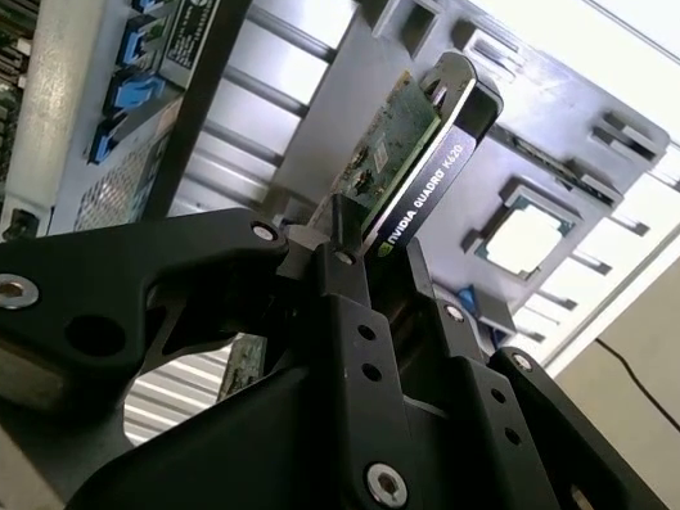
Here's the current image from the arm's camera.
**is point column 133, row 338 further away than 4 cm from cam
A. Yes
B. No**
A.

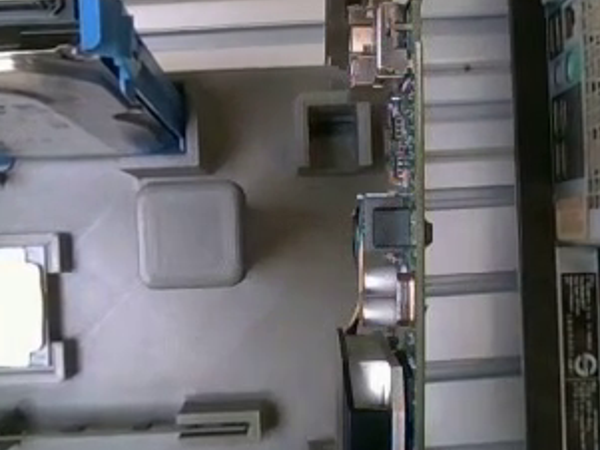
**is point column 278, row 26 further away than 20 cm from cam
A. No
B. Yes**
B.

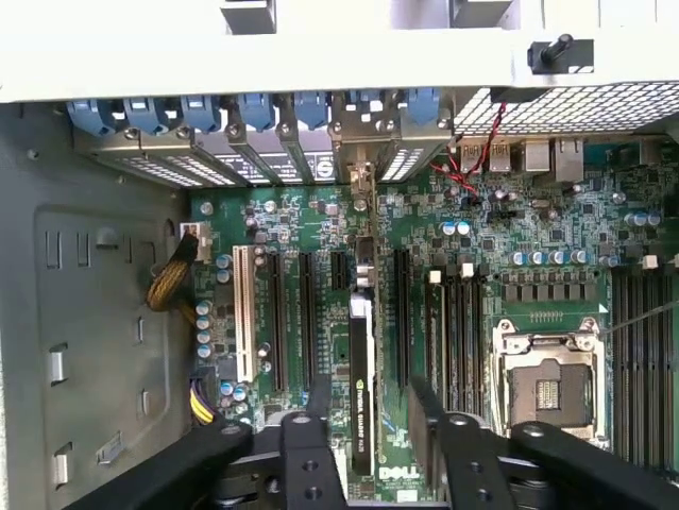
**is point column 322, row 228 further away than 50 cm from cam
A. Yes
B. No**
B.

